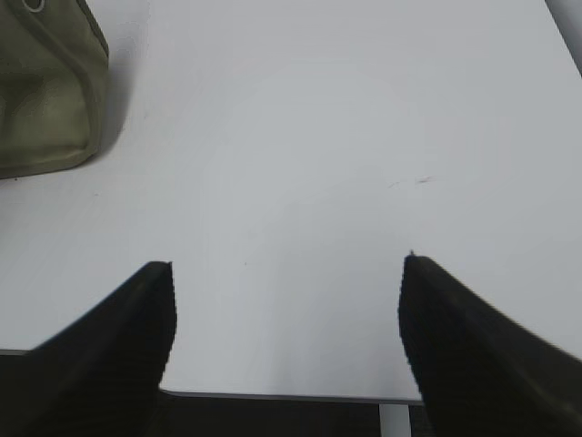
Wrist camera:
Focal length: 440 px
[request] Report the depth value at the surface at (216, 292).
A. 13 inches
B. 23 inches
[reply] A
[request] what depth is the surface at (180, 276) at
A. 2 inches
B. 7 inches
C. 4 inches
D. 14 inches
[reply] D
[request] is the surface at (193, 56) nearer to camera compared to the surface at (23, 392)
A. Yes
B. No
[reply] B
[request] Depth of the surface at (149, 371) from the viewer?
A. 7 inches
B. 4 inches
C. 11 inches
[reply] B
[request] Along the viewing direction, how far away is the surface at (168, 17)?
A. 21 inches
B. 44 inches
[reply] A
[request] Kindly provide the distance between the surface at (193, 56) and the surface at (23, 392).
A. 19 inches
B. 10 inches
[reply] A
